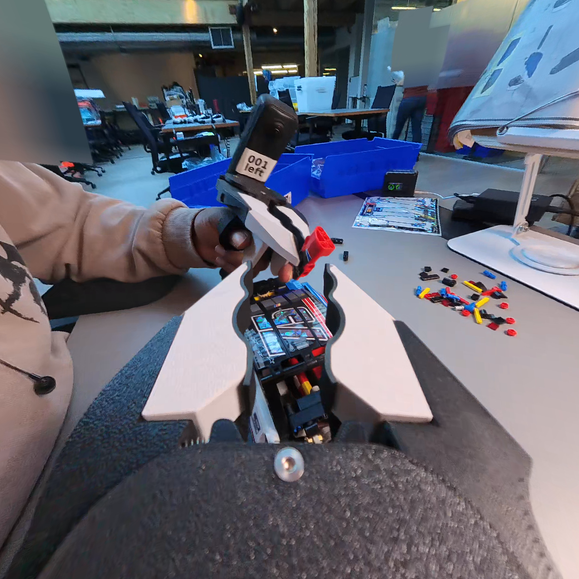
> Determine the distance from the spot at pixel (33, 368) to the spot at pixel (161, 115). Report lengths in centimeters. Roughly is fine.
about 613 cm
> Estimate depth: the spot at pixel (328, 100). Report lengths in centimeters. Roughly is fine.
about 396 cm
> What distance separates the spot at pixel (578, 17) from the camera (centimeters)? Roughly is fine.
about 26 cm
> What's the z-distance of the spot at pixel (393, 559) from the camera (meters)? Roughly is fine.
about 0.04 m
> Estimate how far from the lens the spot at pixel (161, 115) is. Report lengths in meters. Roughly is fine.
about 4.81 m
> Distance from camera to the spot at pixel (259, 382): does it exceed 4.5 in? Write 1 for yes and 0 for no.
1
